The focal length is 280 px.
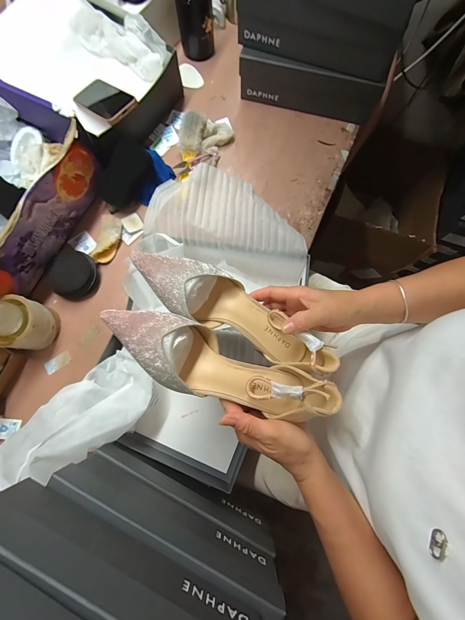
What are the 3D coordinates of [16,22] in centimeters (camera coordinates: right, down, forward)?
(-42.3, -56.4, 56.5)

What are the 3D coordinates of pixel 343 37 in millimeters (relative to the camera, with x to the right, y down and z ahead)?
(200, -491, 512)

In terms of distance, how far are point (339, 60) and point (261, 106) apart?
0.176 meters

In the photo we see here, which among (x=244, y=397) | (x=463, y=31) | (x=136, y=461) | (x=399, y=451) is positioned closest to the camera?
(x=399, y=451)

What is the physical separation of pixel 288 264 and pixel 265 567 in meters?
0.446

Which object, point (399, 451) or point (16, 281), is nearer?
point (399, 451)

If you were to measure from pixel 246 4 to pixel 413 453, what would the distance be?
2.383 feet

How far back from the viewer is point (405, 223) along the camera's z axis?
117.0cm

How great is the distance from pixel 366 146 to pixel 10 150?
1.090m

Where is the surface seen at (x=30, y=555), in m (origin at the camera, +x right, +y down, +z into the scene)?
(-0.170, 0.207, 0.239)

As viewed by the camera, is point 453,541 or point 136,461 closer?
point 453,541

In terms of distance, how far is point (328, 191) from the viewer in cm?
61.1

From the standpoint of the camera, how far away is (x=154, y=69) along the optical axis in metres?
0.581

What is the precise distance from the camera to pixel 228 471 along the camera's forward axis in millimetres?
502

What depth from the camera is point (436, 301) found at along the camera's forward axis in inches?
13.60

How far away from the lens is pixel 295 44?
54.3 centimetres

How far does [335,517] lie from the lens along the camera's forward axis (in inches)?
11.71

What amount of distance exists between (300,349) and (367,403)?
104mm

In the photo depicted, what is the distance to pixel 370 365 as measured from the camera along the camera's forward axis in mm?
387

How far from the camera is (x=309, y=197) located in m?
0.607

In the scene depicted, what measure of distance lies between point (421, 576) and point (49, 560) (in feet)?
0.965

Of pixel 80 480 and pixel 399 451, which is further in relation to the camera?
pixel 80 480

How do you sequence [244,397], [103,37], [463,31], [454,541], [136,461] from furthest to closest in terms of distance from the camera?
[463,31] → [103,37] → [136,461] → [244,397] → [454,541]
